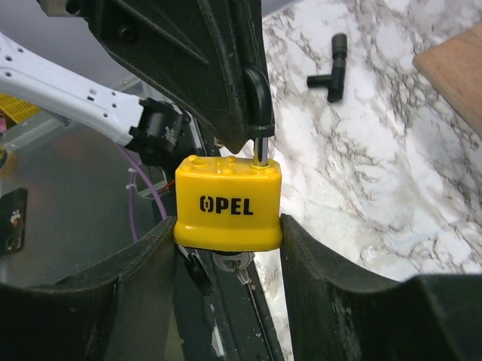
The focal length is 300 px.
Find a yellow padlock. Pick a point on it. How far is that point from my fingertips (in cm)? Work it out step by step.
Where the fingertips would meet: pixel (230, 221), depth: about 14.9 cm
Yellow padlock: pixel (228, 197), depth: about 12.4 cm
Ahead = object depth - fingertip depth = 12.4 - 14.9 = -2.5 cm
Right of the fingertips: about 0.0 cm
Down from the fingertips: about -1.3 cm
Total distance = sqrt(ahead^2 + right^2 + down^2) = sqrt((-2.5)^2 + 0.0^2 + (-1.3)^2) = 2.8 cm
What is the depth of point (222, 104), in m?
0.122
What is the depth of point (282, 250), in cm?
10.7
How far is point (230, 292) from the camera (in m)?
0.448
